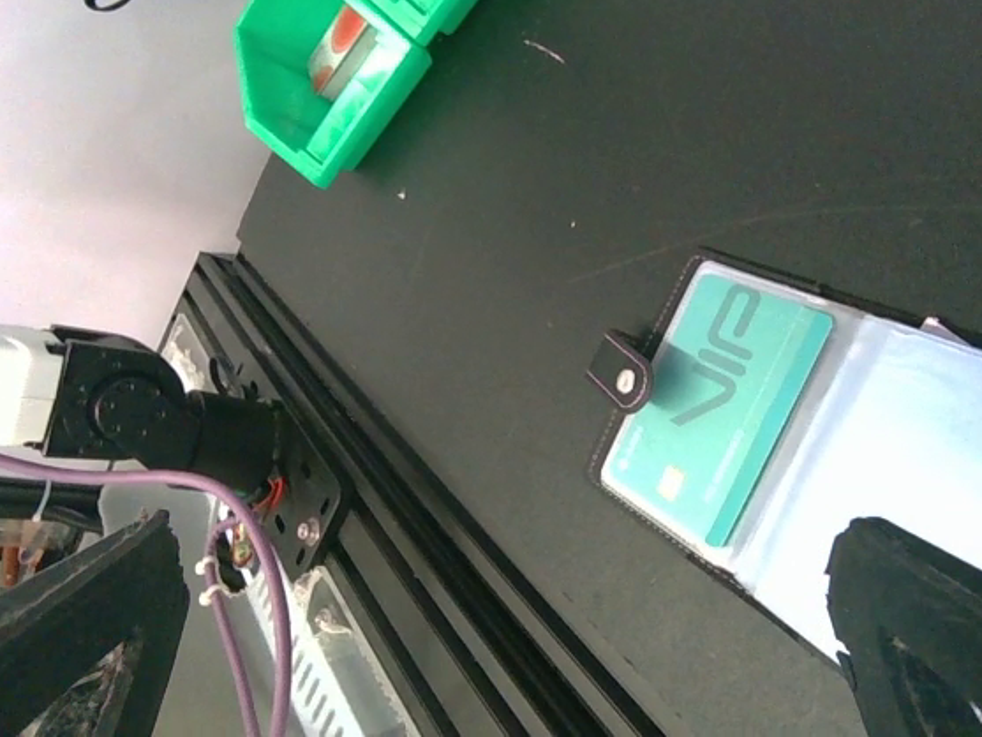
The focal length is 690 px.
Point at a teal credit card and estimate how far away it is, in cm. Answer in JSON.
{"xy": [737, 353], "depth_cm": 24.1}
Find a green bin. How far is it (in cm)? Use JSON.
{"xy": [323, 138], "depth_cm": 46.2}
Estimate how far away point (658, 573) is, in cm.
25.1
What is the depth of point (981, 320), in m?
0.200
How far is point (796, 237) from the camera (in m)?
0.247
